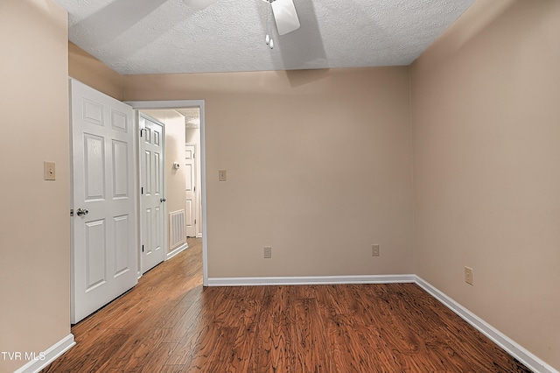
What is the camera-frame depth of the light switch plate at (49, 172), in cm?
190.7
